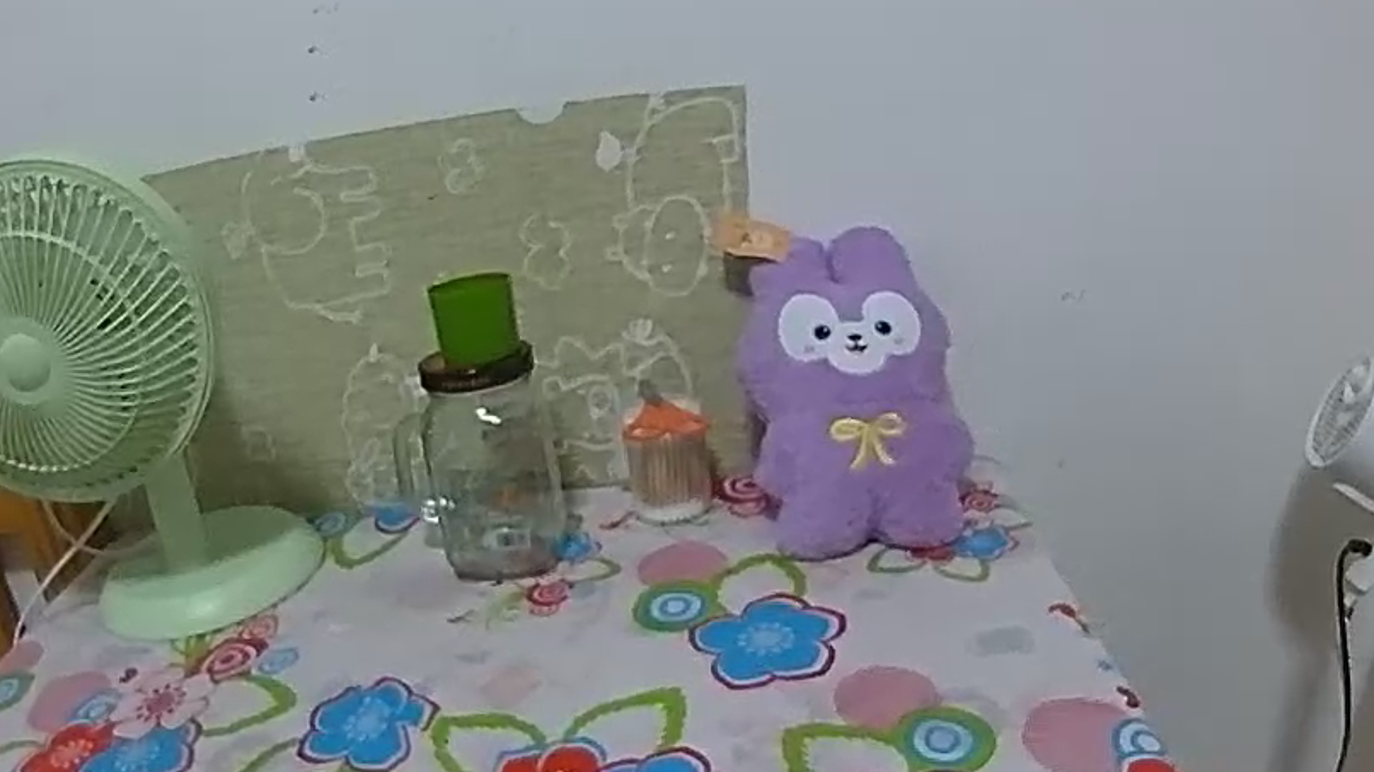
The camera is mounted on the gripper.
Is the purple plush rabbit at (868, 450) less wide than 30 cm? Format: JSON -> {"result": true}
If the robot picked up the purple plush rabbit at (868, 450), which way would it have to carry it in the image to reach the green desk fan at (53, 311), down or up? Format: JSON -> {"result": "up"}
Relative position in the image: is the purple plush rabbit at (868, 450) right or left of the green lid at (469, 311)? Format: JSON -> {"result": "right"}
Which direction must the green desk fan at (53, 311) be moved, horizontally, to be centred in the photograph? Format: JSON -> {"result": "right"}
